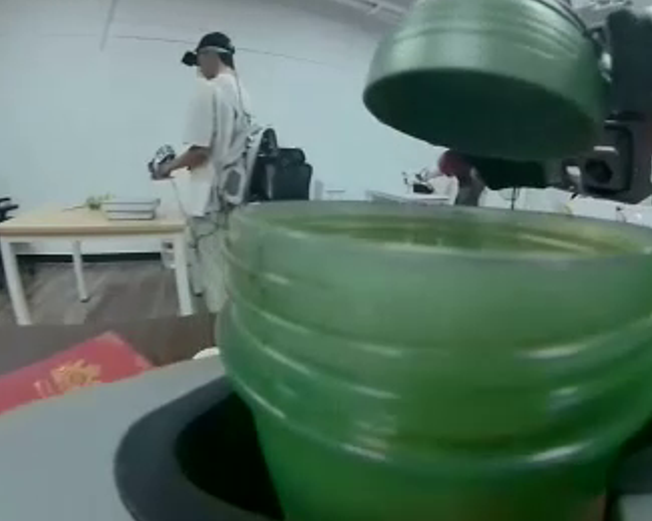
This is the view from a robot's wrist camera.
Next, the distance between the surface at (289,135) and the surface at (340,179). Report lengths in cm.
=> 78
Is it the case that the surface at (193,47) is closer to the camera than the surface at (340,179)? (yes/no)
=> yes
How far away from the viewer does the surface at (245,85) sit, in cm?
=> 294
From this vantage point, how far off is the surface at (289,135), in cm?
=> 326
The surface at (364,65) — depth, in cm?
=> 315
